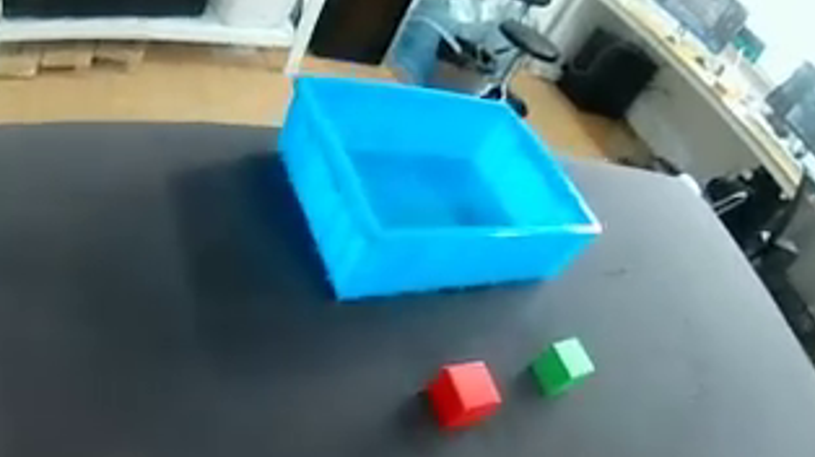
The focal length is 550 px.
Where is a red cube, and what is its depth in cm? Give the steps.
Location: (463, 390)
Endpoints: (431, 405), (492, 382)
Span in the image = √((492 - 431)² + (405 - 382)²) = 65 px
Physical span ≈ 4.0 cm
Distance = focal length × physical span / span in the image = 550 × 4.0 / 65 = 33.8 cm
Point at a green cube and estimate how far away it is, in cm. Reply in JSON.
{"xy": [567, 362], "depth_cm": 37.5}
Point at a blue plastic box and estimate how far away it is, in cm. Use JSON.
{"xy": [426, 188], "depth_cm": 47.5}
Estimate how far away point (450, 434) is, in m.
0.334
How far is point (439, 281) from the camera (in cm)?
39.7
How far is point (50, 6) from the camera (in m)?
1.279
